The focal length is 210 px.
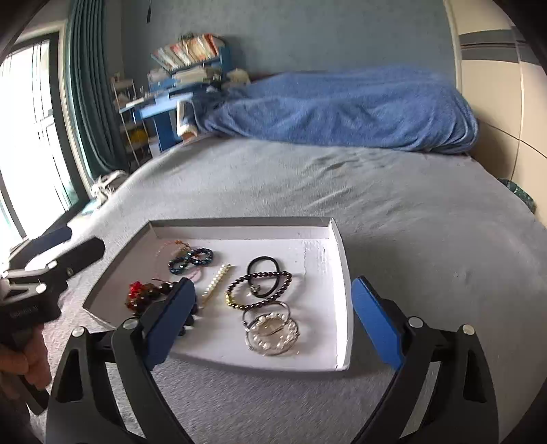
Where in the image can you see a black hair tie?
(263, 258)

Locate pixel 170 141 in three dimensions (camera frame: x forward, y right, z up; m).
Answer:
(1.701, -0.942, 0.776)

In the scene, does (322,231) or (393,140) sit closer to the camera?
(322,231)

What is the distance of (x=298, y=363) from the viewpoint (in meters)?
0.15

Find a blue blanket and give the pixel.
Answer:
(342,109)

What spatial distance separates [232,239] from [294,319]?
0.502ft

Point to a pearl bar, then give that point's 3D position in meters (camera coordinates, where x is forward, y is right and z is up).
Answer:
(215,282), at (0.234, -0.065, -0.069)

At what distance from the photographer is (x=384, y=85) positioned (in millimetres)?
684

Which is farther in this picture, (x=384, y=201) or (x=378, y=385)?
(x=384, y=201)

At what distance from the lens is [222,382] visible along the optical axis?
0.464ft

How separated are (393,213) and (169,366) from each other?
0.39 metres

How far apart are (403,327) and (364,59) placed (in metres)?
1.76

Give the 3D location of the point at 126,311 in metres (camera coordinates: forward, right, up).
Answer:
(0.202, -0.181, -0.110)

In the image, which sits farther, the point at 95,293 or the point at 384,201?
the point at 384,201

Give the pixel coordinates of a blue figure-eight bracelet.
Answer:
(190, 260)

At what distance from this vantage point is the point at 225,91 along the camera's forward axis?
3.488 feet

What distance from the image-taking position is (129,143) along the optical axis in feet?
5.39

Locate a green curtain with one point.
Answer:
(85, 95)

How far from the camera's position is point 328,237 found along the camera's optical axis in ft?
0.90

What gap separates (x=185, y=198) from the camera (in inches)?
17.53

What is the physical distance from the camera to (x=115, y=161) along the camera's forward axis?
1.53m

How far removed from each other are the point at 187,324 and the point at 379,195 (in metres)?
0.39

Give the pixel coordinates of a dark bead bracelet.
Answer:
(259, 290)
